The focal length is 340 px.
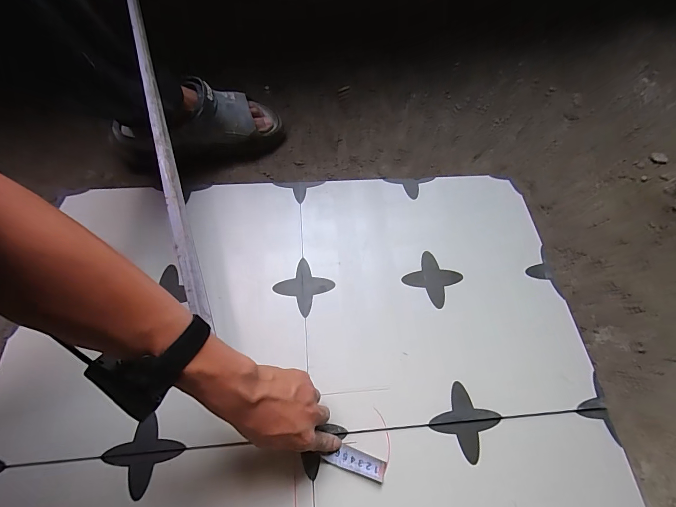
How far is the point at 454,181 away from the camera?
0.634 meters

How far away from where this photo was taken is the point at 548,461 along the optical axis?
430mm

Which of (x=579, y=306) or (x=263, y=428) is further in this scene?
(x=579, y=306)

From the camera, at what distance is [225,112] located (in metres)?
0.594

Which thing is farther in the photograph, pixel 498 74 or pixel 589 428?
pixel 498 74

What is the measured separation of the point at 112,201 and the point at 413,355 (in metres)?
0.566

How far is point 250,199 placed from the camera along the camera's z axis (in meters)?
0.595

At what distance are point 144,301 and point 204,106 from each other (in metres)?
0.417

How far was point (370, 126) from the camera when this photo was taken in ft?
2.330

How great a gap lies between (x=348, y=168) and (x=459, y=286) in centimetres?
30.0

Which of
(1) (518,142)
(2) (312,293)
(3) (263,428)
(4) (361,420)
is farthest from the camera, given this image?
(1) (518,142)

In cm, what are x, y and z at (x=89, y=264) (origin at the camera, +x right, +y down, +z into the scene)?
(-18.1, 0.8, 24.8)

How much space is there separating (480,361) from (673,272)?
0.392 meters

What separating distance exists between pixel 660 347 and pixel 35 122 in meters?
1.073

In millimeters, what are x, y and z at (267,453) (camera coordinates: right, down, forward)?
(-88, 247, 422)

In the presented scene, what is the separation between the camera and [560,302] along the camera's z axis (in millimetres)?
530

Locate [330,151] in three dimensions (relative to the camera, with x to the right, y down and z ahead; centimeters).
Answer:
(-1.4, -20.1, 67.2)

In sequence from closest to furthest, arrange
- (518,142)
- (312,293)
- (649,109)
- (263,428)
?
(263,428) → (312,293) → (518,142) → (649,109)

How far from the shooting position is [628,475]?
0.427m

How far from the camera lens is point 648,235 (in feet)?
1.964

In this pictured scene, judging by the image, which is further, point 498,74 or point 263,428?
point 498,74

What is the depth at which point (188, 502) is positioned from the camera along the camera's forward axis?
402 mm

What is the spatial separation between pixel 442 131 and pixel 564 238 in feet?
1.027
